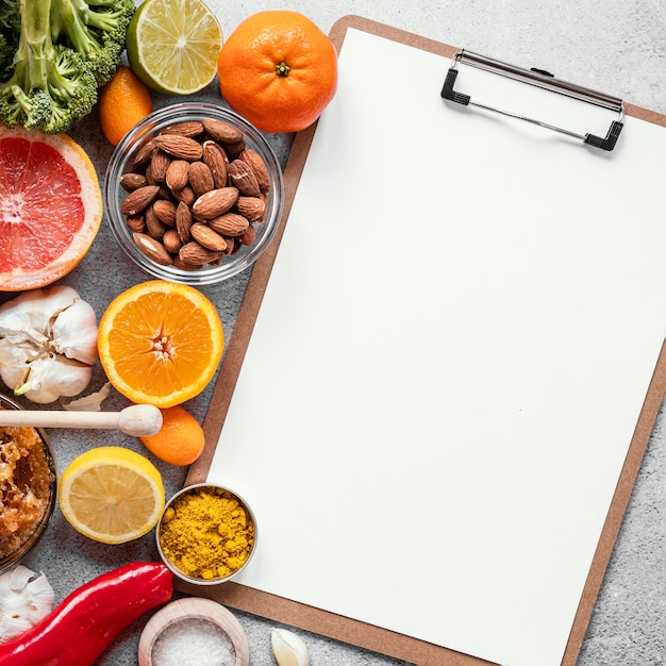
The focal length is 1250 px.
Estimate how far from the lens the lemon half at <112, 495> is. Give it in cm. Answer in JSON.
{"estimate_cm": 65.2}
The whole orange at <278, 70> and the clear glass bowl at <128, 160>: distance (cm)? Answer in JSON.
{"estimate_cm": 9.4}
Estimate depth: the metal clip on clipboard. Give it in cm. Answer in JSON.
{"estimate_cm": 69.1}
